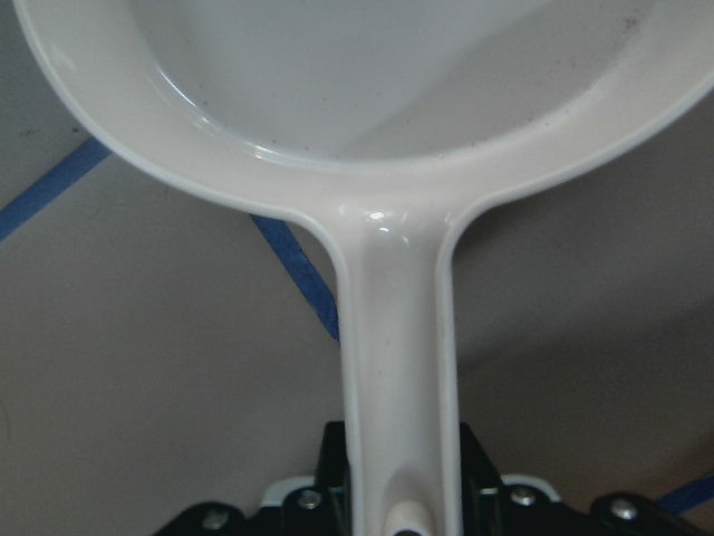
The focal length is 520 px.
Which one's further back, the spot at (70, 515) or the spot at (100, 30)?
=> the spot at (70, 515)
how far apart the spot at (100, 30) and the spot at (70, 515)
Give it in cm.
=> about 20.5 centimeters
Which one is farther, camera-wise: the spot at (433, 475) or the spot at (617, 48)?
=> the spot at (617, 48)
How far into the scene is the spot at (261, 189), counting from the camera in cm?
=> about 15.7 centimeters
